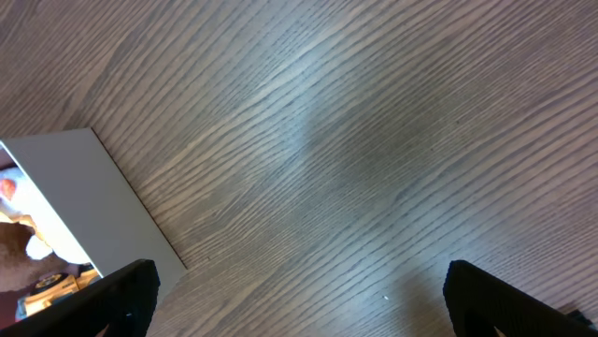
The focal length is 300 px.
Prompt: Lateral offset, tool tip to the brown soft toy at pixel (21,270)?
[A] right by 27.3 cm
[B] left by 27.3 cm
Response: B

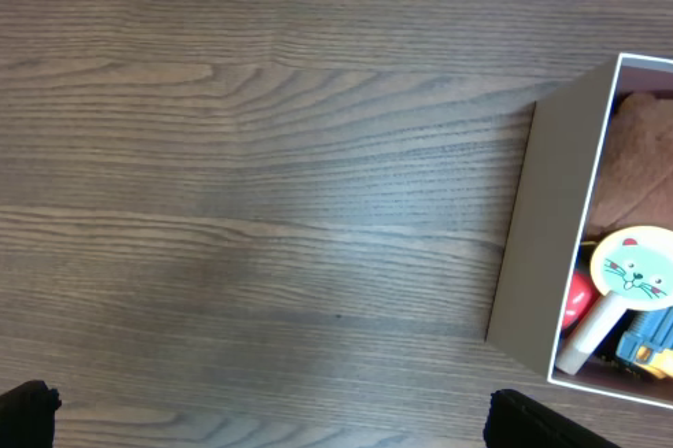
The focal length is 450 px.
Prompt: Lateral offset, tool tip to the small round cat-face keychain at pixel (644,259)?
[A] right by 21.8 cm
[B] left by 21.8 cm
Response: A

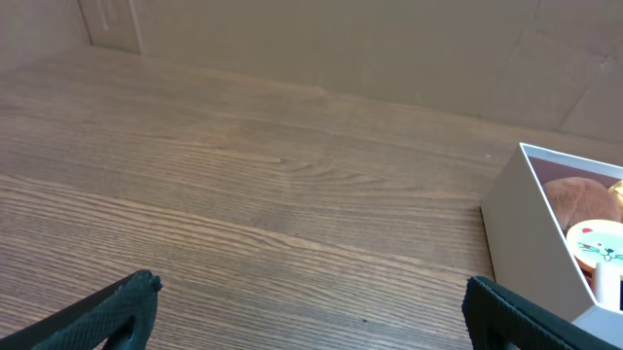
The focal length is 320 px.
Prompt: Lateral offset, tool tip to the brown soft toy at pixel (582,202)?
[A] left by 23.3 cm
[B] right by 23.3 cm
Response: B

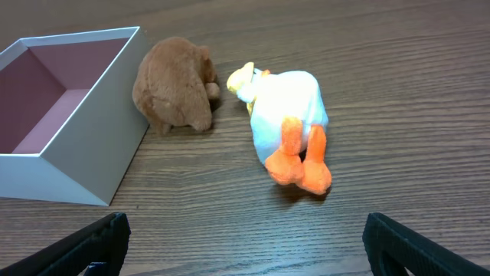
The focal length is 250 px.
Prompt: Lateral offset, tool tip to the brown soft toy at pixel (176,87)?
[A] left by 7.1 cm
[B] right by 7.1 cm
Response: A

